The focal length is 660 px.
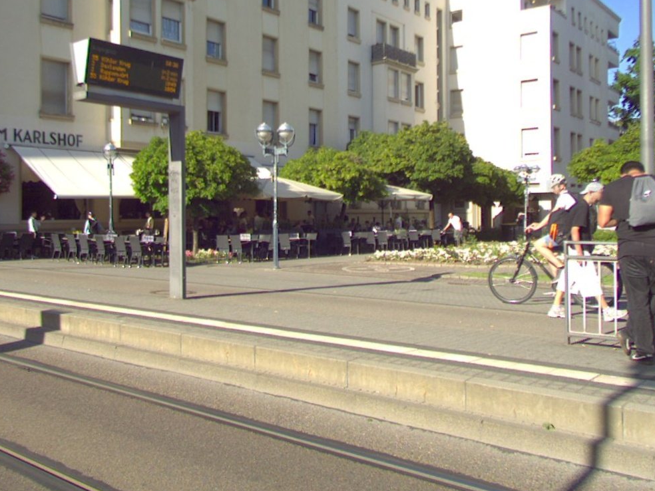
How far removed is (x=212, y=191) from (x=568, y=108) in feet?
120

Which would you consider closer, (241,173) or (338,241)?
(241,173)

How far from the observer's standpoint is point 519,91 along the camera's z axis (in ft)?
155

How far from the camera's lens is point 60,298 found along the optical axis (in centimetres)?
976

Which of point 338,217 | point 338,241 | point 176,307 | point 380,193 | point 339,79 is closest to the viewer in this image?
point 176,307

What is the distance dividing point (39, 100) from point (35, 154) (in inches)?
84.7

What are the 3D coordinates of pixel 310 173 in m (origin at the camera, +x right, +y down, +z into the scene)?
(-0.73, -2.96, 27.92)

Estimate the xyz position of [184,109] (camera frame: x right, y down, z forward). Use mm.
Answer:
(-2131, -1958, 9621)

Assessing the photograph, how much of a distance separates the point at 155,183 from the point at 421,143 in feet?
54.1

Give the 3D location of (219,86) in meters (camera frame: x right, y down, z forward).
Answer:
(-5.17, -7.43, 31.22)

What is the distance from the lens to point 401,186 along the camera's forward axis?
3756cm

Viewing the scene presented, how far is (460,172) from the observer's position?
110 ft

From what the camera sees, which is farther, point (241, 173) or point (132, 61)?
point (241, 173)

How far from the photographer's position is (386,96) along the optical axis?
42.0 metres

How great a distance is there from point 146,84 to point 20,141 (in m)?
16.5

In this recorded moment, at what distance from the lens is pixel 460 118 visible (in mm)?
49929

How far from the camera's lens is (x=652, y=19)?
5866 millimetres

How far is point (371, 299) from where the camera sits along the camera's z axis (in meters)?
10.6

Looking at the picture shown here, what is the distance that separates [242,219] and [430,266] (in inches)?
516

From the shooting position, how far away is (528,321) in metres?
8.08

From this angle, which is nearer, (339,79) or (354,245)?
(354,245)

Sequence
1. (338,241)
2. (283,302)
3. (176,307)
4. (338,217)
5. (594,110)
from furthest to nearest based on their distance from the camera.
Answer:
(594,110)
(338,217)
(338,241)
(283,302)
(176,307)

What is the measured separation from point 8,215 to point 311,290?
15.6 m
